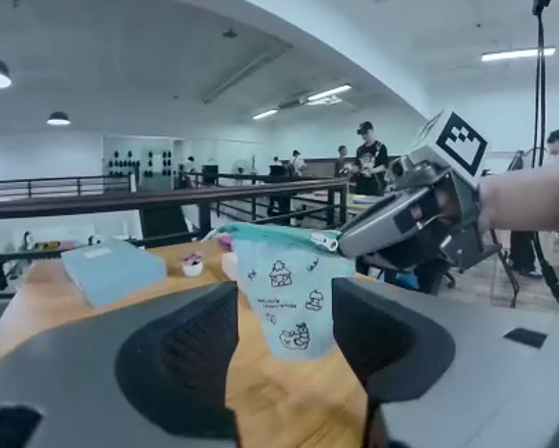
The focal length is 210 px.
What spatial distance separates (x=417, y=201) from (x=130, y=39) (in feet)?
14.104

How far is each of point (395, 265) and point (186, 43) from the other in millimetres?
4174

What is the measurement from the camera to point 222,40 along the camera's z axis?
8.474ft

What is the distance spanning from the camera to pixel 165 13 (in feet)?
5.649

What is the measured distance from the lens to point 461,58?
7.760 ft

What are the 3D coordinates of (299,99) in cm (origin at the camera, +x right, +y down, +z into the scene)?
(47.9, -291.5, 434.9)

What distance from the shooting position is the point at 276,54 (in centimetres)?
290.4

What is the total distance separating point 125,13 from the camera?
1520 millimetres

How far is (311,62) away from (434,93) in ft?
9.125

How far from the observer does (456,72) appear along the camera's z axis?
2774mm

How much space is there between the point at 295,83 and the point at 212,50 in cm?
222.9

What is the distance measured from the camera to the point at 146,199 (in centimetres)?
86.1

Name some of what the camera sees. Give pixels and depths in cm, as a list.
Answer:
- zipper pouch [287,306]: 21.8 cm

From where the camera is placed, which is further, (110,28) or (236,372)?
(110,28)

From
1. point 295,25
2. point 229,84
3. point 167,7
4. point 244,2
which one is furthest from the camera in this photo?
point 229,84

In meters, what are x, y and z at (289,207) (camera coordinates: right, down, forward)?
(0.128, -0.201, 2.580)

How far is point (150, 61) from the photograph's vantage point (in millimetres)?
2897

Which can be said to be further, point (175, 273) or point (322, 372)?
point (175, 273)
